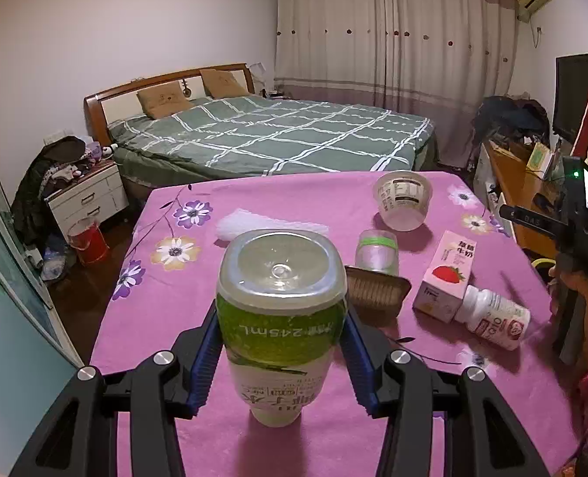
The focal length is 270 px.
Distance of the small white drink bottle at <494, 316> from the lens?
Answer: around 0.20 m
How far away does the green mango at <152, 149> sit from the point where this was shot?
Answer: no green mango in this image
Check whether the spot at <335, 59> lies at a greater depth than the spot at <190, 57>.
Answer: yes
